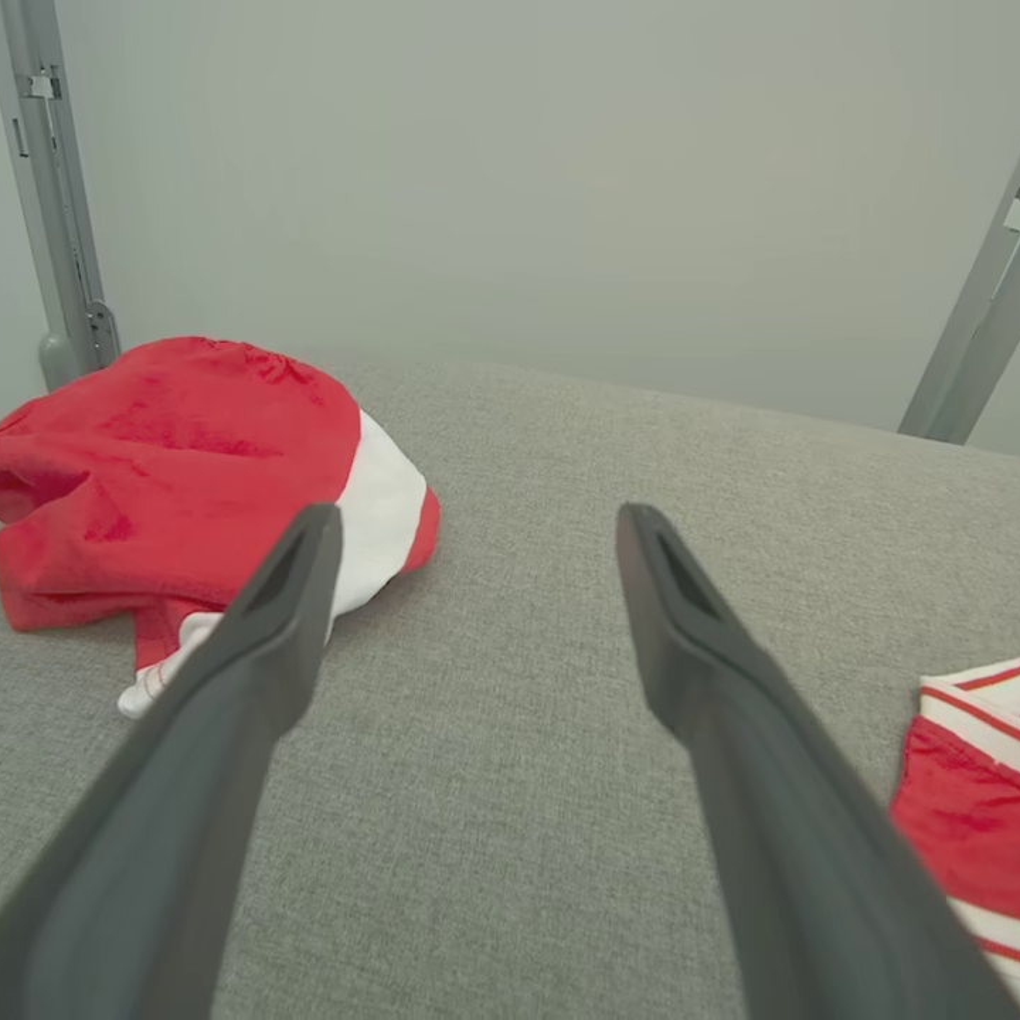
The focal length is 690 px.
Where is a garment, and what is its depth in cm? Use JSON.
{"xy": [148, 472], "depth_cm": 26.9}
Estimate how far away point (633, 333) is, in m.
0.748
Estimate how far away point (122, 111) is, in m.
0.740
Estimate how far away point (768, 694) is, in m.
0.073
